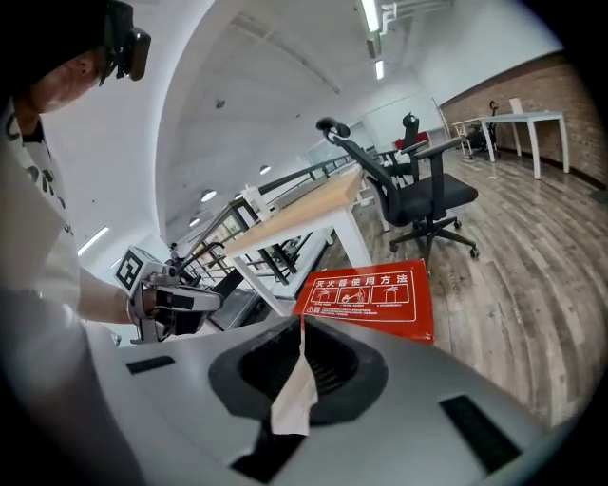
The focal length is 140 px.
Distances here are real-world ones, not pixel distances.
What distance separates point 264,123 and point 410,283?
5.893 meters

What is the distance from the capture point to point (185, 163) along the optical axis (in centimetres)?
309.6

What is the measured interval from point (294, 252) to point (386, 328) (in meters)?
1.343

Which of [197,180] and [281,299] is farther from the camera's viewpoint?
[197,180]

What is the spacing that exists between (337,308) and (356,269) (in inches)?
5.10

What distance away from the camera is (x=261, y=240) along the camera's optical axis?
0.557 meters

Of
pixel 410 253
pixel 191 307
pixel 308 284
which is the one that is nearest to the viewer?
pixel 191 307

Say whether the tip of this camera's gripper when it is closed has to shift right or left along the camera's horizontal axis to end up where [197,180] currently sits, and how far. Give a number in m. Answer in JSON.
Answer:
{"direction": "left", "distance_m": 3.795}

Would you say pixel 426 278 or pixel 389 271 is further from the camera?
pixel 389 271

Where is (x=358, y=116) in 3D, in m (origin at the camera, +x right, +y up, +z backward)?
(2.124, 4.937, -4.161)

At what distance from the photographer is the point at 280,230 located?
18.86 inches

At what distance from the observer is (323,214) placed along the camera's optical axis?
15.27 inches

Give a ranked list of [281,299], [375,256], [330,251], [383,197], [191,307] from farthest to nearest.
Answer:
[330,251], [281,299], [375,256], [383,197], [191,307]

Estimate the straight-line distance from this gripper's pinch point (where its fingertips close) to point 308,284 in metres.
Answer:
0.375

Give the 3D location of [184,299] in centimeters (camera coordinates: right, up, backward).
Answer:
(-18.2, -8.3, -17.7)

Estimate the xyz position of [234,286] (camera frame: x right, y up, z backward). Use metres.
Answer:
(-0.617, -0.364, -1.198)

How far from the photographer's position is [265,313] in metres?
1.333

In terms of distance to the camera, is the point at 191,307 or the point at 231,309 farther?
the point at 231,309

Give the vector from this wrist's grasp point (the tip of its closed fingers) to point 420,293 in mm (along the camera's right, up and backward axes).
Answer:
(251, -47, -134)

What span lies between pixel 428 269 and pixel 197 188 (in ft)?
21.852

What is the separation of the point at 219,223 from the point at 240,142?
460.8cm

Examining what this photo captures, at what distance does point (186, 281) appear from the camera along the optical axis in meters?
2.556

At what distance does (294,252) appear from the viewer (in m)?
1.561

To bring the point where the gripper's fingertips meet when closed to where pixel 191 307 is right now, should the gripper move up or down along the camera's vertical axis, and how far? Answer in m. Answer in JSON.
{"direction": "down", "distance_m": 0.042}

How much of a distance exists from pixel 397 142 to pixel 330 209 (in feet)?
19.027

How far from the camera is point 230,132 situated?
3.352m

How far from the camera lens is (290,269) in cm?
146.7
